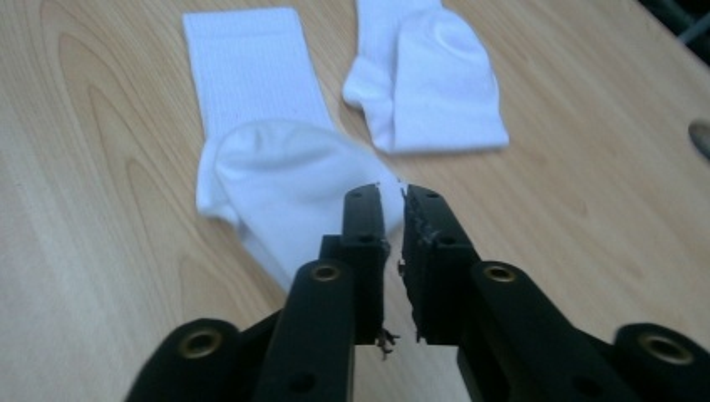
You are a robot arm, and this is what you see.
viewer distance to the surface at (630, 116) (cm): 29
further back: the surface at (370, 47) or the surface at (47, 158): surface at (370, 47)
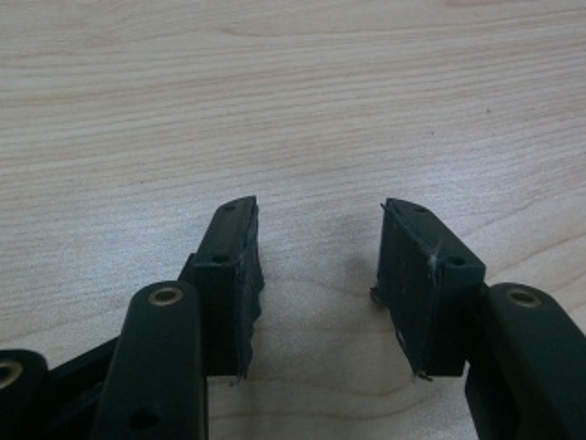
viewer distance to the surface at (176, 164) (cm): 13
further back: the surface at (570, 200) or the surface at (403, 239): surface at (570, 200)
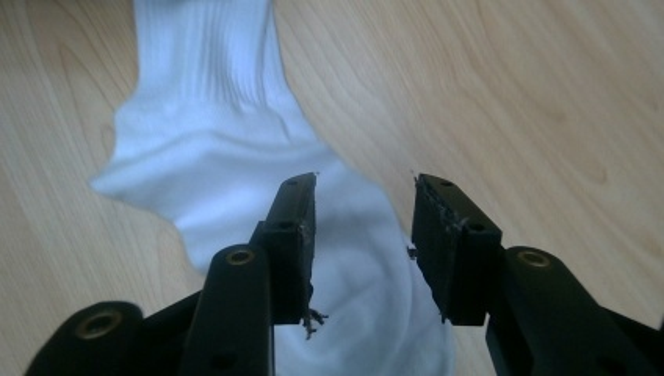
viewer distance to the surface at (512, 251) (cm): 7
